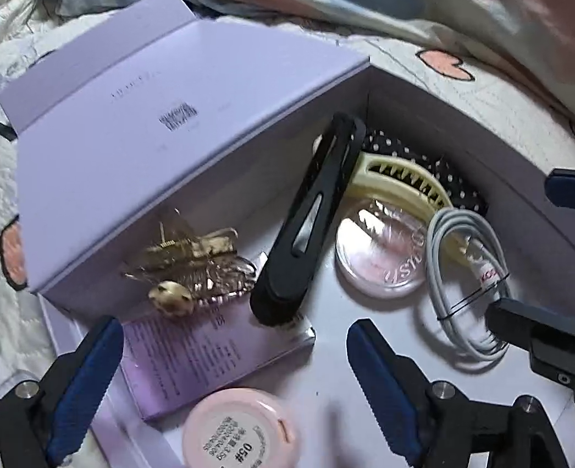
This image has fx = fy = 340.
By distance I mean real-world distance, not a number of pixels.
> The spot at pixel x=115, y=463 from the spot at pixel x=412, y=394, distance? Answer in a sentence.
Measured point to point, the spot at pixel x=115, y=463 and the spot at pixel x=412, y=394 are 10.2 cm apart.
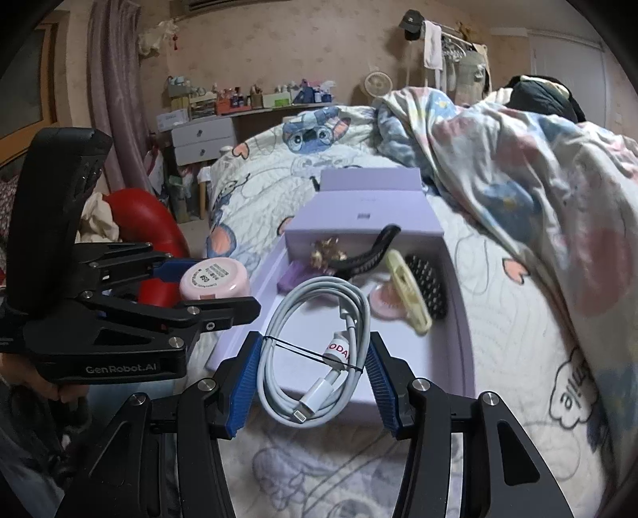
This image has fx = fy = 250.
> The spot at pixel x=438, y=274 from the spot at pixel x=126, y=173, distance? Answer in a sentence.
Measured point to point, the spot at pixel x=438, y=274 and the spot at pixel x=126, y=173 are 153.0 cm apart.
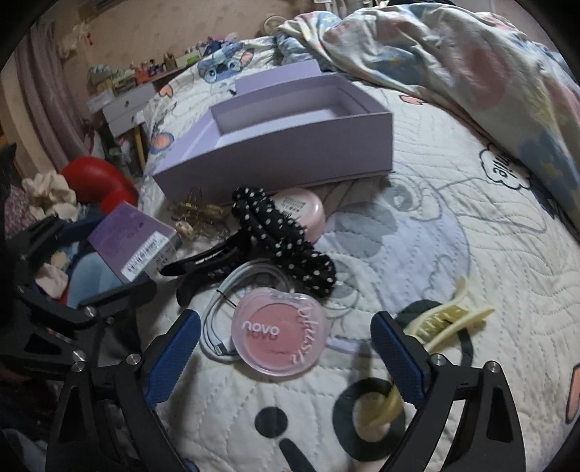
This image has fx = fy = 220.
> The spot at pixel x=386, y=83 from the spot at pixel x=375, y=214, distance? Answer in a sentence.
Measured point to point, the spot at pixel x=386, y=83 and the spot at pixel x=375, y=214 are 38.9 cm apart.
